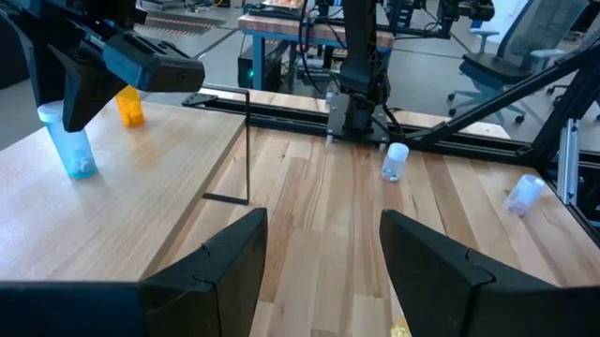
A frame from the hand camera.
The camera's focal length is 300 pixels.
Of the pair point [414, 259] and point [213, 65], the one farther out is point [213, 65].
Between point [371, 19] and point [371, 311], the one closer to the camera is point [371, 311].
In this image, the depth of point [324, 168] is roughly 547mm.
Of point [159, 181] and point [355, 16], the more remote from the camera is point [355, 16].
